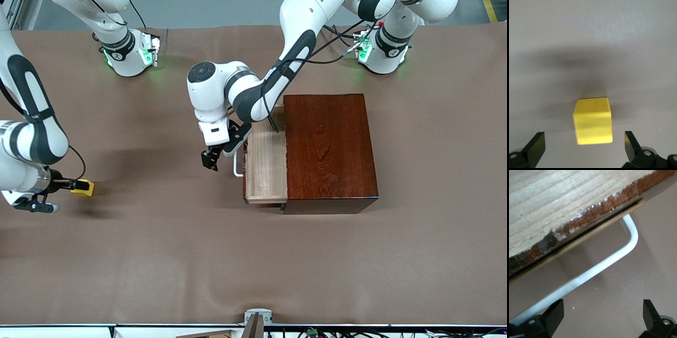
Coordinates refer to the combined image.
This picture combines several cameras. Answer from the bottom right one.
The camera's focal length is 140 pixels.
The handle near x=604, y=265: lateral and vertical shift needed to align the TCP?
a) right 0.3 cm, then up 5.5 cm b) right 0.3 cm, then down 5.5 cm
a
